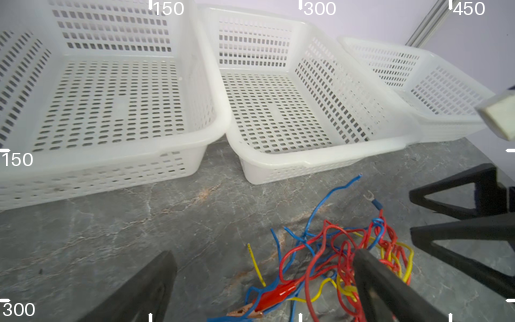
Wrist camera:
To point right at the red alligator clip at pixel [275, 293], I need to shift 1.6 cm right and 10.3 cm down.
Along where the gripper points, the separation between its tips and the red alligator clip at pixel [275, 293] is 4.3 cm.
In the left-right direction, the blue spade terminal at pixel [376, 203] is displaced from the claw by 17.3 cm right.
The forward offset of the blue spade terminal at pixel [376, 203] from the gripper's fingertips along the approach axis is 14.7 cm.
